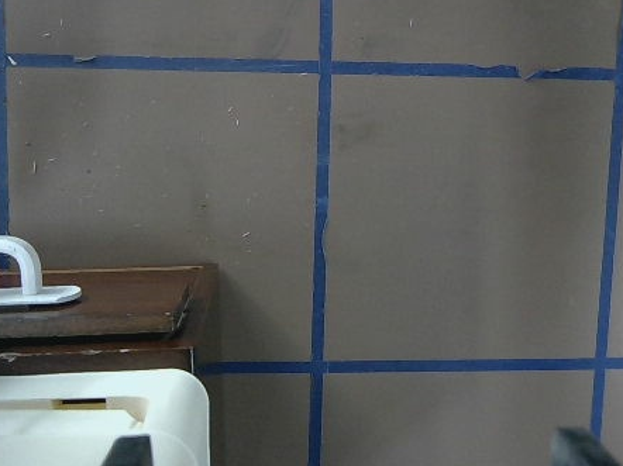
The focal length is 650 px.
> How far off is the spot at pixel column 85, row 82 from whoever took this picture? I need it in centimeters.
The distance between the lens and the spot at pixel column 85, row 82 is 48.8 centimeters.
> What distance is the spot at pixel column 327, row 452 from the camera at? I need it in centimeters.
The distance from the camera to the spot at pixel column 327, row 452 is 54.5 centimeters.
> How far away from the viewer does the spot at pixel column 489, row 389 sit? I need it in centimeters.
The distance between the camera and the spot at pixel column 489, row 389 comes out to 55.2 centimeters.
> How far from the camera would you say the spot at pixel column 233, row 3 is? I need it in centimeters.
The depth of the spot at pixel column 233, row 3 is 49.0 centimeters.
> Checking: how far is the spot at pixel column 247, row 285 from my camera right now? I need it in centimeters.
The z-distance from the camera to the spot at pixel column 247, row 285 is 52.0 centimeters.
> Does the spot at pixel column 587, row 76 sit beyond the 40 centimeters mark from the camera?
Yes.
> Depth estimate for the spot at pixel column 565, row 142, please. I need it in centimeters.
Judging by eye, the spot at pixel column 565, row 142 is 53.0 centimeters from the camera.
